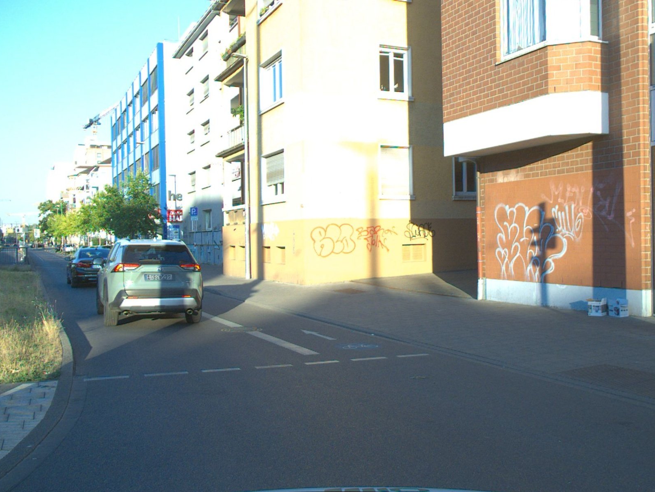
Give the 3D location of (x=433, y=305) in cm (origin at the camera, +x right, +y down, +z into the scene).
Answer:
(238, 126, 1477)

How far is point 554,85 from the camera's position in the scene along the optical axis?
486 inches

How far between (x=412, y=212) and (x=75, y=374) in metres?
17.1

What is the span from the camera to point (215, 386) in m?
7.28

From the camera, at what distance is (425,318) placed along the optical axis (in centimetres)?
1290

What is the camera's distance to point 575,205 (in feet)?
43.3

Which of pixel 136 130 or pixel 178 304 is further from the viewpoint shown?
pixel 136 130

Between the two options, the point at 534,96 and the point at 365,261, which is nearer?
the point at 534,96

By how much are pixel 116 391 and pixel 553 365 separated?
5137 millimetres

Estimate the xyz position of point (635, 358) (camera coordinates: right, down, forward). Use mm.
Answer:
(3898, 1353, 8274)

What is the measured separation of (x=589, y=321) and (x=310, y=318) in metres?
5.58

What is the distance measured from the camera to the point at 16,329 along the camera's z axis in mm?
10595

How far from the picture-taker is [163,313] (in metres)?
12.4

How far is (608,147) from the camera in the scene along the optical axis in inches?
489

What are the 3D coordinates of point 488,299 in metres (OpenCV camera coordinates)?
(3.73, 1.18, 15.27)

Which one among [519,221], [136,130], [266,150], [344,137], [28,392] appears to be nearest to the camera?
[28,392]

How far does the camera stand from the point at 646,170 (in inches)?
462

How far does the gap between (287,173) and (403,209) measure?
432 centimetres

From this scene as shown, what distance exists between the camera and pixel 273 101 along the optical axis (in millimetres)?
25366

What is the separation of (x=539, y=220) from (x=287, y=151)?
11382 millimetres

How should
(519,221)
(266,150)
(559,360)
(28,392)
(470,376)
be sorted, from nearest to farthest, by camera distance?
1. (28,392)
2. (470,376)
3. (559,360)
4. (519,221)
5. (266,150)

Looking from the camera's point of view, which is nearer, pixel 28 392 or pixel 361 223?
pixel 28 392

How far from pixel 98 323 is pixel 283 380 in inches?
276
